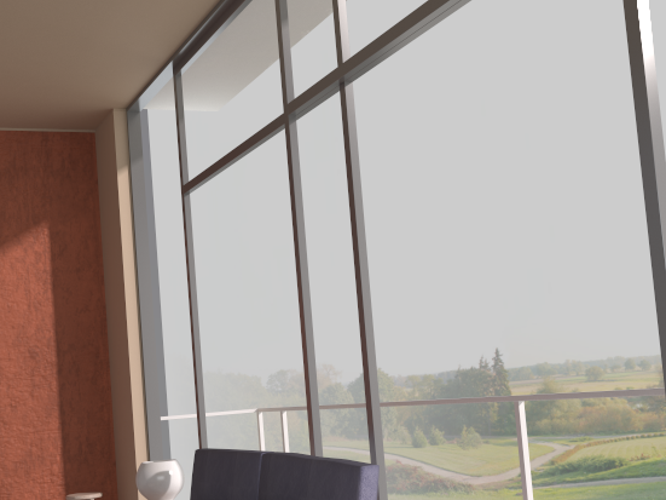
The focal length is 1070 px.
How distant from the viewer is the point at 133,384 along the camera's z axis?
6965 millimetres

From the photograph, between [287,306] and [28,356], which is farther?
[287,306]

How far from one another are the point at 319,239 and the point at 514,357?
5.11 meters

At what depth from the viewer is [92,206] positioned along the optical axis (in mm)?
7623

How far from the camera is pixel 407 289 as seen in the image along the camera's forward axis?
23.8m

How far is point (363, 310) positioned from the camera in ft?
13.6

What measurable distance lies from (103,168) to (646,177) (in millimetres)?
5415

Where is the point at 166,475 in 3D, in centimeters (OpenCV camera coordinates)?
(-76, 102, 480)

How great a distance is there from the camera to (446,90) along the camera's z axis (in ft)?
78.9

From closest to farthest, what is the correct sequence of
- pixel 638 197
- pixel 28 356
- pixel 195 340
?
pixel 195 340, pixel 28 356, pixel 638 197

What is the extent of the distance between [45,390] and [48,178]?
1.48 meters

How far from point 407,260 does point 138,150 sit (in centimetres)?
1695

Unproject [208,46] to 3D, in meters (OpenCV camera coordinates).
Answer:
(-0.68, -1.11, 5.89)

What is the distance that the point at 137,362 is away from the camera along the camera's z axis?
700 centimetres

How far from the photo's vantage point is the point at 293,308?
24.4 meters

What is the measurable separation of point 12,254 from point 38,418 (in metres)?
1.14

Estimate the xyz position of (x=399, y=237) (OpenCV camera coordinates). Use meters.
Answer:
(1.48, -0.26, 23.97)

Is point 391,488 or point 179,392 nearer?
point 391,488

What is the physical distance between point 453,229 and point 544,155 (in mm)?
2493

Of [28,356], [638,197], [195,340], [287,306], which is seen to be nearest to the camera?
[195,340]

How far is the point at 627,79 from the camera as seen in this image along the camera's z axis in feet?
75.6

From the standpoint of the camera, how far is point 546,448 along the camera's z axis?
22.7 meters
